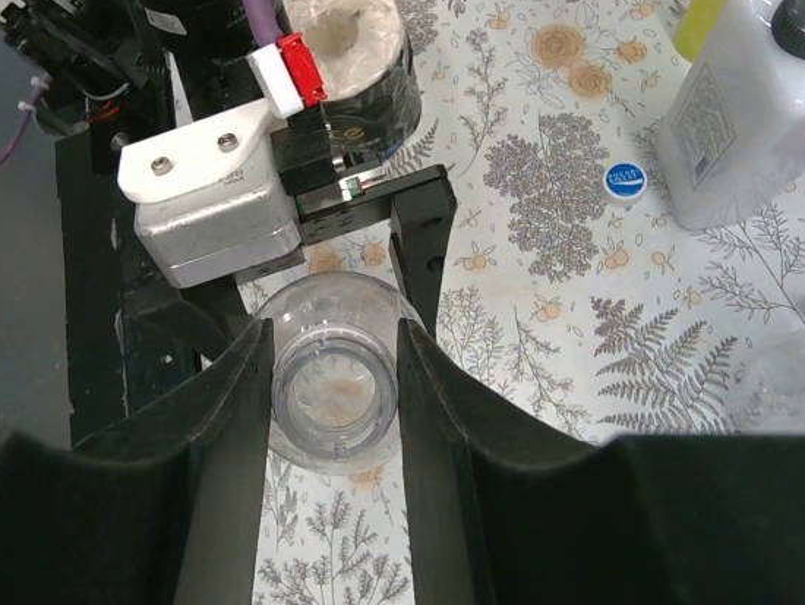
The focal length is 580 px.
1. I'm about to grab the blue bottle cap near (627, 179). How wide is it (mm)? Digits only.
29
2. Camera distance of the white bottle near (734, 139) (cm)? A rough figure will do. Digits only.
29
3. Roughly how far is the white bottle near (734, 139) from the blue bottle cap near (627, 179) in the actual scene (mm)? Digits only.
105
